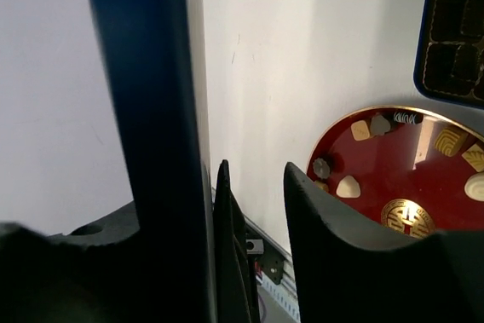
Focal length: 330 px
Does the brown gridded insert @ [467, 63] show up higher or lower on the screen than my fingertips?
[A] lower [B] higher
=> [B] higher
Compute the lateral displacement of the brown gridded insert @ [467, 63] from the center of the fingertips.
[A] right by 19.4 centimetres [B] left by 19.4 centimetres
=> [A] right by 19.4 centimetres
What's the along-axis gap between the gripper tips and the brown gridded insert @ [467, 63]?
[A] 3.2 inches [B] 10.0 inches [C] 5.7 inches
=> [C] 5.7 inches
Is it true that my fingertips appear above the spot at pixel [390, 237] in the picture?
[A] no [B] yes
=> [B] yes
